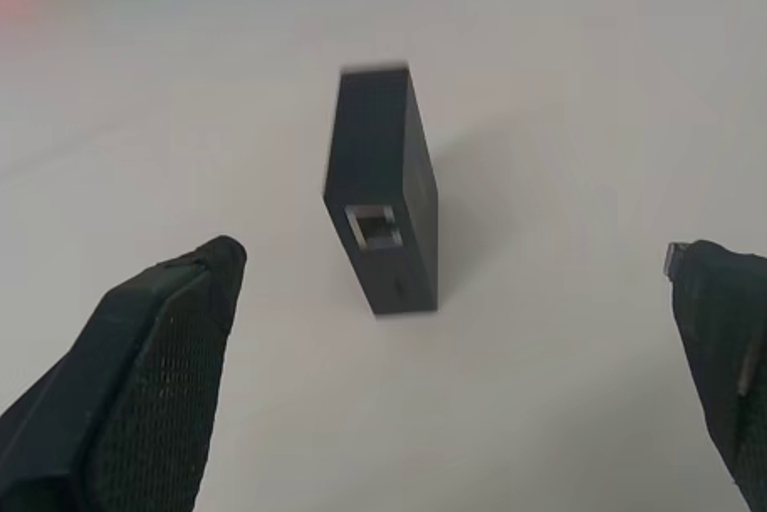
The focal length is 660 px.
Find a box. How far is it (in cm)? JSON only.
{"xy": [385, 197], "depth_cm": 15.0}
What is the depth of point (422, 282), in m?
0.17
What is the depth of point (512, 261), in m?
0.19
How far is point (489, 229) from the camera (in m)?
0.20
